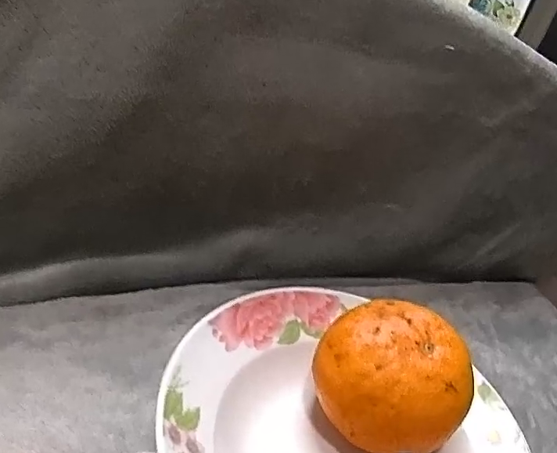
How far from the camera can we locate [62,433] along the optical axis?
16.5cm

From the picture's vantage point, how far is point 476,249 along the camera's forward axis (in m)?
0.365

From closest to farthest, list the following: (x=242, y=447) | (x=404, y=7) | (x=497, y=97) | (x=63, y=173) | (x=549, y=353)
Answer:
1. (x=242, y=447)
2. (x=63, y=173)
3. (x=404, y=7)
4. (x=497, y=97)
5. (x=549, y=353)

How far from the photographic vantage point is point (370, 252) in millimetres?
323

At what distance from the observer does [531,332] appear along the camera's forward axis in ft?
1.146

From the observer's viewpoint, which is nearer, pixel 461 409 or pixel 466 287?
pixel 461 409

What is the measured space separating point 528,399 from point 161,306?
0.245m

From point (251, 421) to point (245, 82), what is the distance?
149 millimetres

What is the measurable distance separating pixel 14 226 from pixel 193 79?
0.108 metres

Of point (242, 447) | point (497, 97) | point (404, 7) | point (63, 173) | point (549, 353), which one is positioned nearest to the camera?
point (242, 447)

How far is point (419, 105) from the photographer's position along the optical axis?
0.859ft

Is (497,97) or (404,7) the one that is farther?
(497,97)

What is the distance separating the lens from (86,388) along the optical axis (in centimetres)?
18.7

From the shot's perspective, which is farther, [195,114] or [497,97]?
[497,97]

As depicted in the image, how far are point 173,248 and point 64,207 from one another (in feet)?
0.229

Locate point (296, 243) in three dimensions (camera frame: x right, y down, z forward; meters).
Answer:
(0.011, 0.010, 0.295)

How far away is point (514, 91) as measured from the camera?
0.923 ft

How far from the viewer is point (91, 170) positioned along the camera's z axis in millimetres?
205

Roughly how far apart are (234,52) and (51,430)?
174 millimetres

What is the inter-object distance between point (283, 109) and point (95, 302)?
134mm

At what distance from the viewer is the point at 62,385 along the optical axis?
18.4 centimetres

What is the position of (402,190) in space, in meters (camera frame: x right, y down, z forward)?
(0.079, -0.025, 0.302)

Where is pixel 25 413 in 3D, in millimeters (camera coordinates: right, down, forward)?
(-105, 71, 166)
